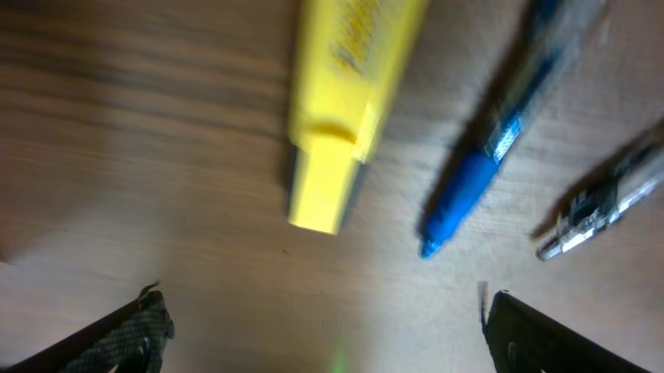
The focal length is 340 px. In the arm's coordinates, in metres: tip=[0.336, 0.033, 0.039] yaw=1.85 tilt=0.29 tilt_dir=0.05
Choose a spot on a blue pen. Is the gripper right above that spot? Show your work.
Blue pen: at (563, 19)
Going straight down, the gripper lands at: (335, 223)
Gap right in the picture ≈ 0.055 m
Gap up in the picture ≈ 0.065 m
Picture right, in the arm's axes = (cos(yaw), sin(yaw)) = (cos(1.85), sin(1.85)) = (-0.276, 0.961)
Picture up, in the arm's axes = (-sin(yaw), cos(yaw)) = (-0.961, -0.276)
Move = gap right × picture right + gap up × picture up = 0.055 × (-0.276, 0.961) + 0.065 × (-0.961, -0.276) = (-0.078, 0.035) m
Goal = tip + move = (0.336, 0.033) + (-0.078, 0.035) = (0.258, 0.068) m
Distance to move = √((-0.078)² + 0.035²) = 0.085 m
Lined up (within 0.02 m)? 0.085 ≥ 0.02, so no
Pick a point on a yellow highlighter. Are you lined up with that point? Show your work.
Yellow highlighter: at (358, 32)
Going straight down, the gripper lands at: (335, 223)
Gap right in the picture ≈ 0.005 m
Gap up in the picture ≈ 0.064 m
Picture right, in the arm's axes = (cos(yaw), sin(yaw)) = (cos(1.85), sin(1.85)) = (-0.276, 0.961)
Picture up, in the arm's axes = (-sin(yaw), cos(yaw)) = (-0.961, -0.276)
Move = gap right × picture right + gap up × picture up = 0.005 × (-0.276, 0.961) + 0.064 × (-0.961, -0.276) = (-0.063, -0.013) m
Goal = tip + move = (0.336, 0.033) + (-0.063, -0.013) = (0.273, 0.020) m
Distance to move = √((-0.063)² + (-0.013)²) = 0.064 m
Lined up (within 0.02 m)? 0.064 ≥ 0.02, so no
